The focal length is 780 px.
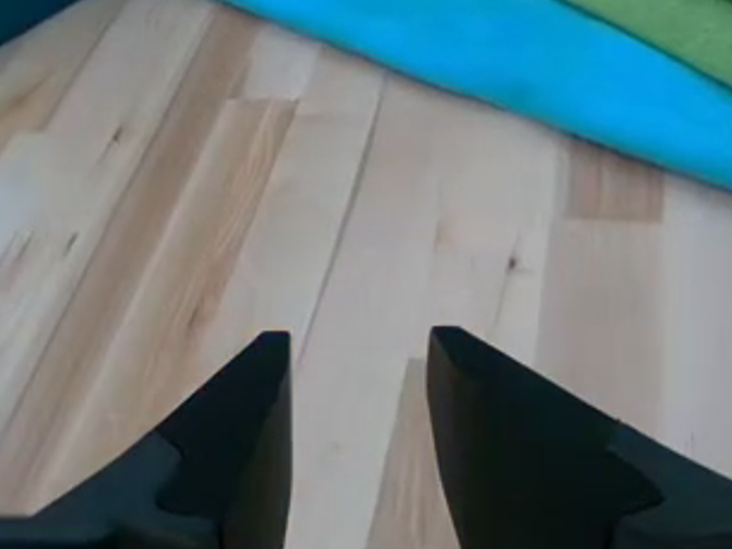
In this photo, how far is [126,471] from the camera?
6.5 centimetres

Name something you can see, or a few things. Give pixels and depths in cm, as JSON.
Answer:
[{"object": "blue towel", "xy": [517, 41], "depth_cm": 39.3}]

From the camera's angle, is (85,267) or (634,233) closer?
(634,233)

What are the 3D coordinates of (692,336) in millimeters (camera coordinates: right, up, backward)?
(116, -22, -294)

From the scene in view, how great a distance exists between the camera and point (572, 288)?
1.030 feet

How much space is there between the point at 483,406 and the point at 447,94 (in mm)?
327

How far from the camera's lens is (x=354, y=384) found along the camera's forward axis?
30.5 centimetres

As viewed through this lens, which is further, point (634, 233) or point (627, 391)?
point (634, 233)

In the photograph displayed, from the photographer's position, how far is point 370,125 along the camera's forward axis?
1.277 ft

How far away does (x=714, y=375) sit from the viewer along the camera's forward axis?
28.4cm

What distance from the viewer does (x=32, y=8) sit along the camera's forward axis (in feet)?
1.60

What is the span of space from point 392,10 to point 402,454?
256 mm

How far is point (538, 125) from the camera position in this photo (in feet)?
1.21

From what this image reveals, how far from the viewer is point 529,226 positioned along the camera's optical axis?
13.21 inches

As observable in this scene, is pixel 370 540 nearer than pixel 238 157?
Yes

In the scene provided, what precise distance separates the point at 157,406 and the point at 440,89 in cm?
20.9

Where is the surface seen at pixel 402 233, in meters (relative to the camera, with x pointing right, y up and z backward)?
(0.015, 0.018, -0.345)

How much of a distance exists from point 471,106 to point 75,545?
0.37 m
